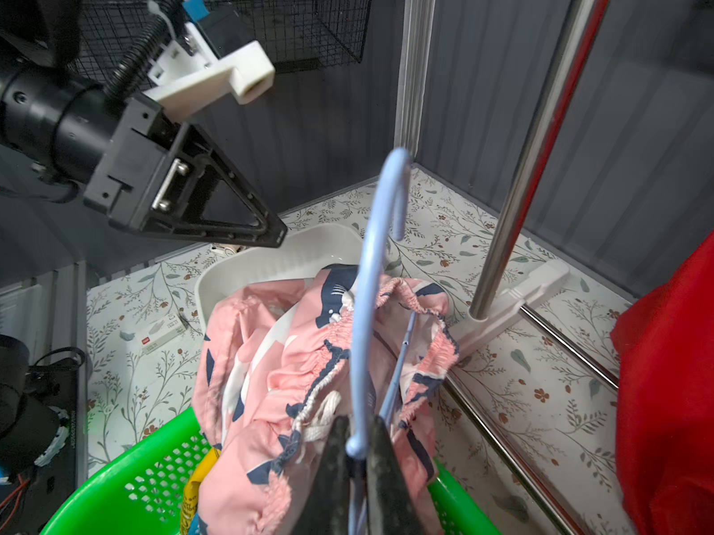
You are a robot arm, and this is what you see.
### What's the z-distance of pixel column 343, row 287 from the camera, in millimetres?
roughly 249 mm

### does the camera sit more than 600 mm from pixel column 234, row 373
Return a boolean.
false

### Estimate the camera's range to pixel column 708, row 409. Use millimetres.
roughly 249 mm

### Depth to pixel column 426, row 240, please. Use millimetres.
roughly 565 mm

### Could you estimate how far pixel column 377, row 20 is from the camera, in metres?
roughly 0.59 m

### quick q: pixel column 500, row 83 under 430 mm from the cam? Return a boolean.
false

